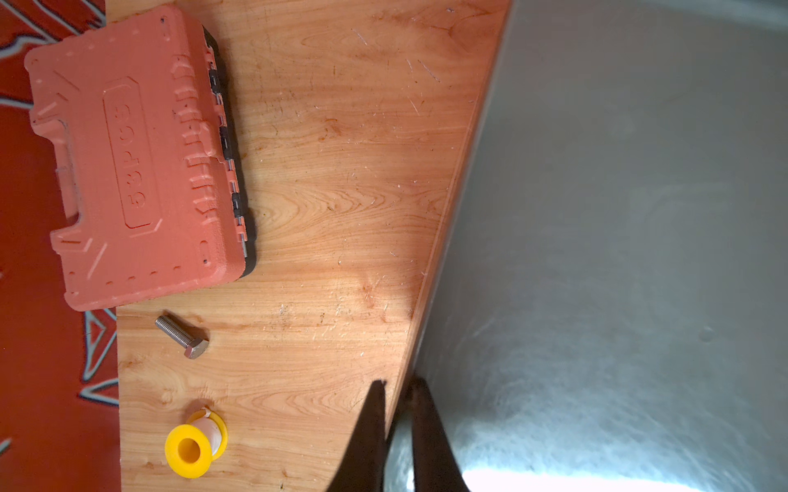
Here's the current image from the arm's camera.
Which side edge of the image, left or right, would the bolt at (195, 345) reach if pushed sideways along the longest route out?

right

Which way should the camera turn, right or left, for the orange case at (129, 113) to leave the frame before whatever is at the centre of the current view does?

right

